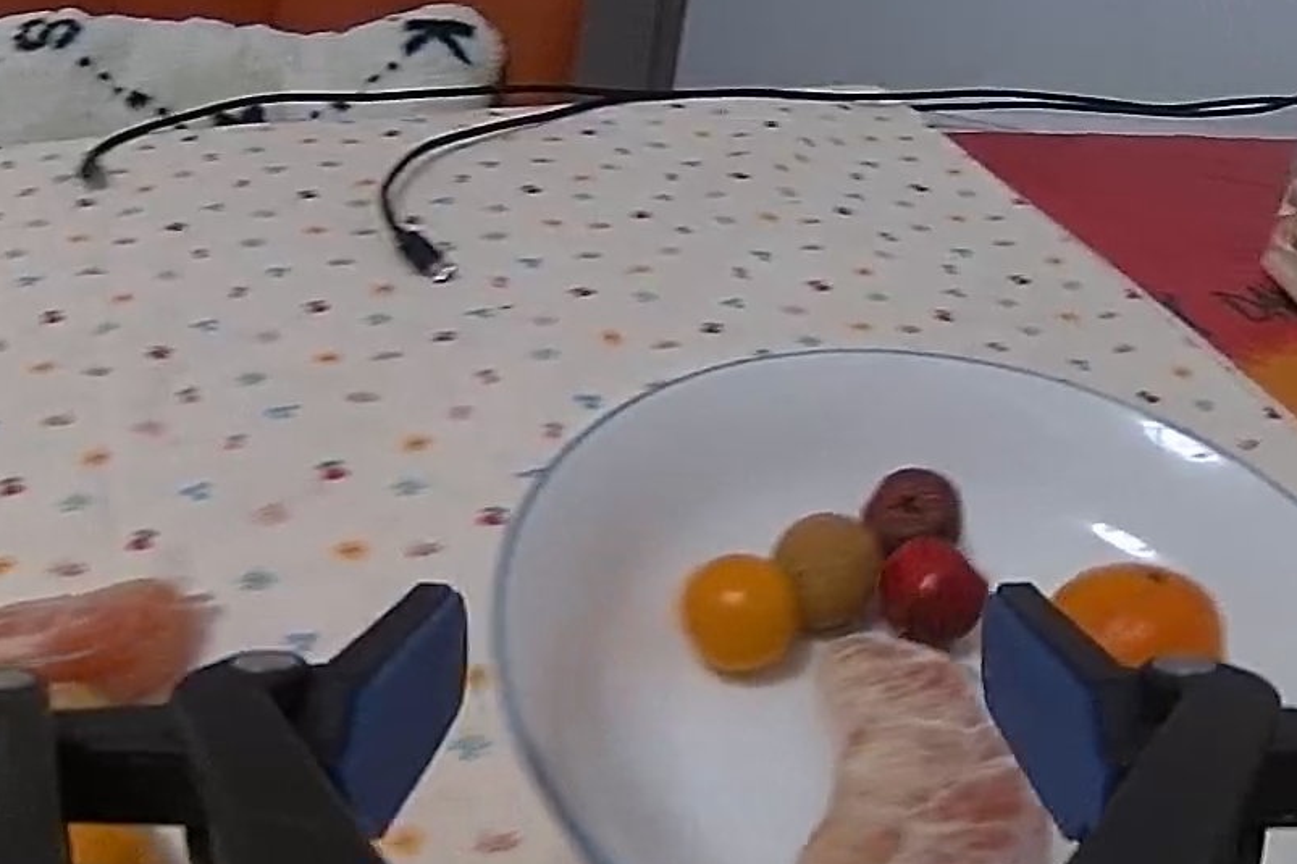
Operator: From this vantage point, how far off is the small orange @ (738, 601)?
Robot: 0.244 m from the camera.
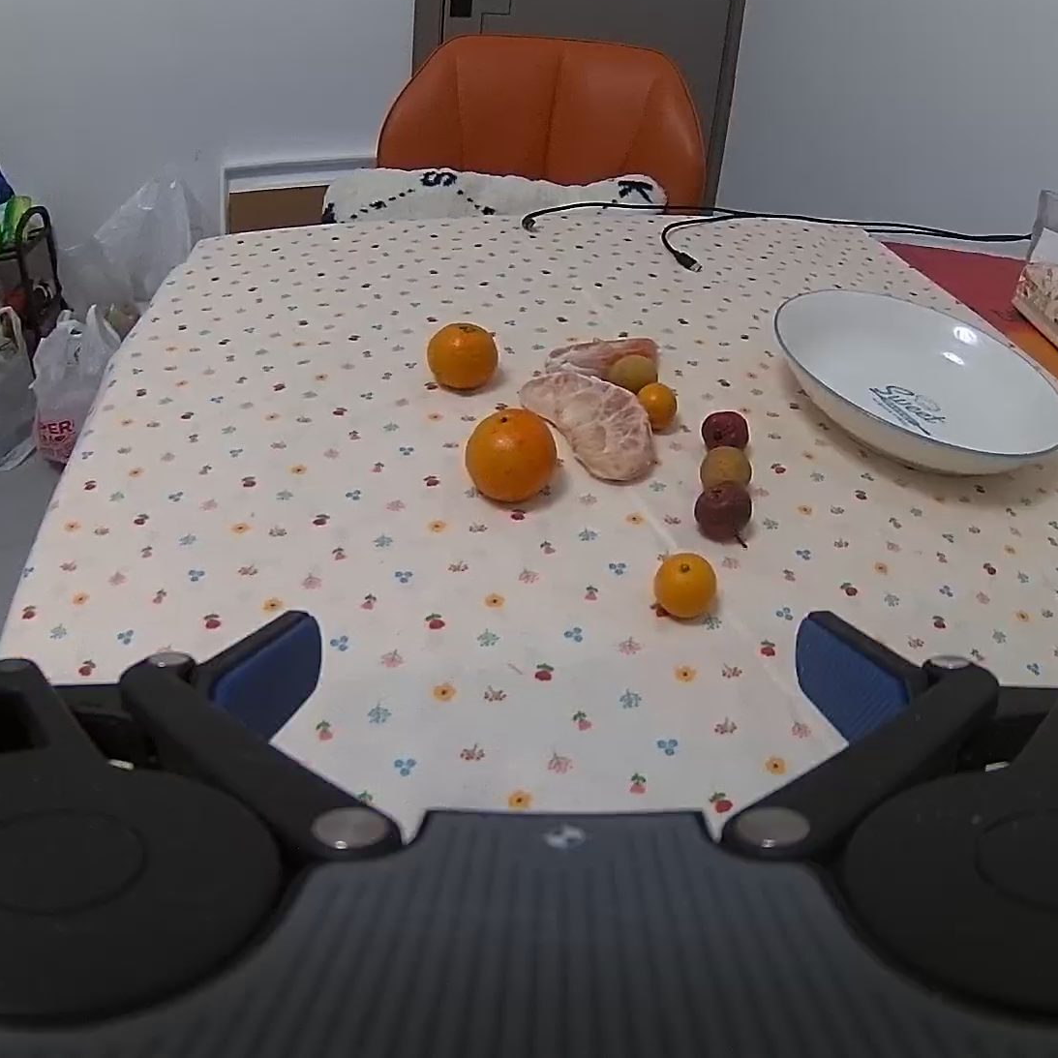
Operator: From this vantage point, how far off is the white plate @ (917, 382)?
Robot: 0.453 m from the camera.
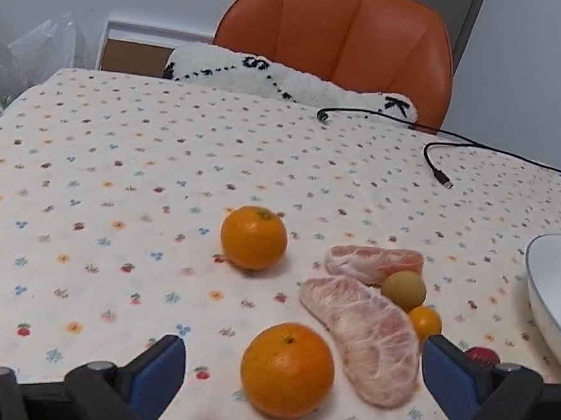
Operator: From this vantage point, how far off is the large orange @ (288, 372)?
Robot: 0.187 m from the camera.
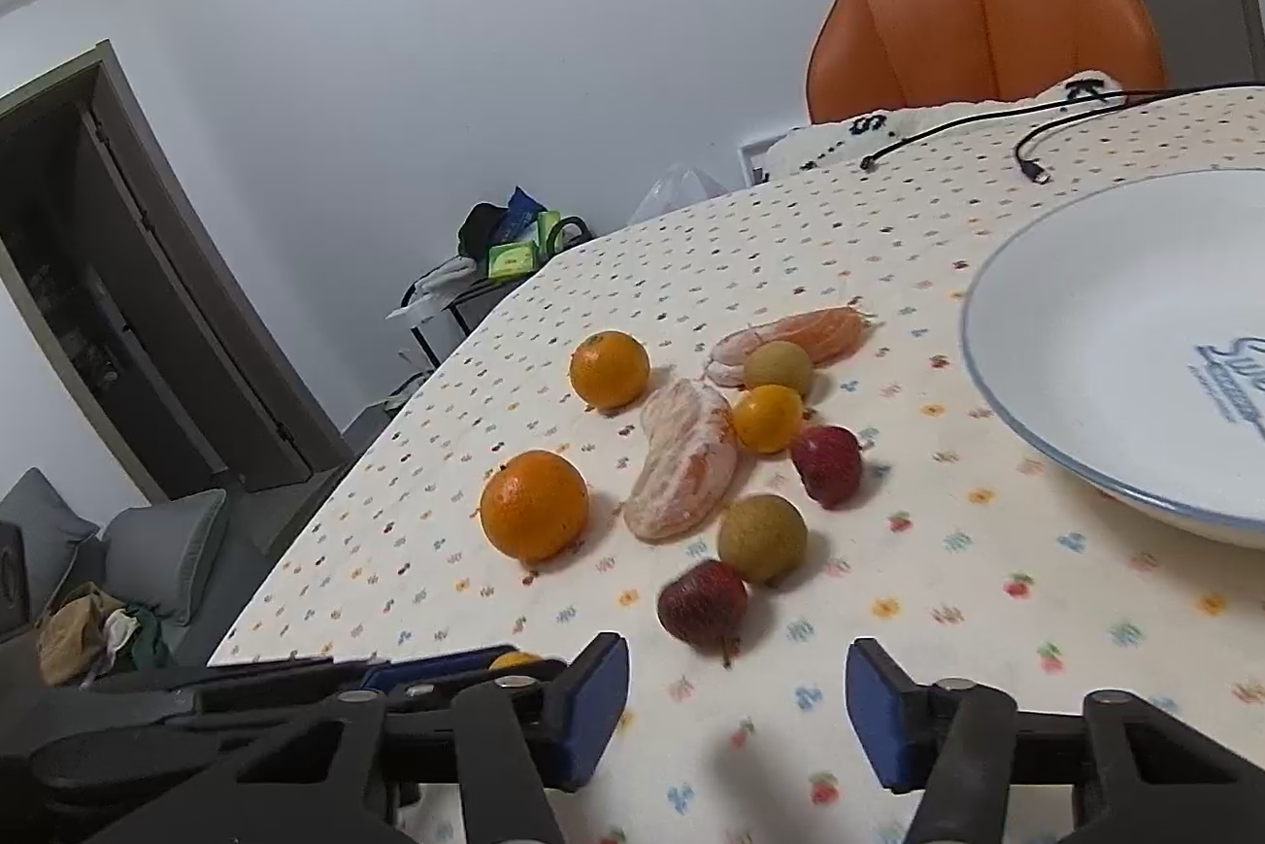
Operator: From this vantage point, how far off is the white plate @ (1256, 354)?
Robot: 0.196 m from the camera.
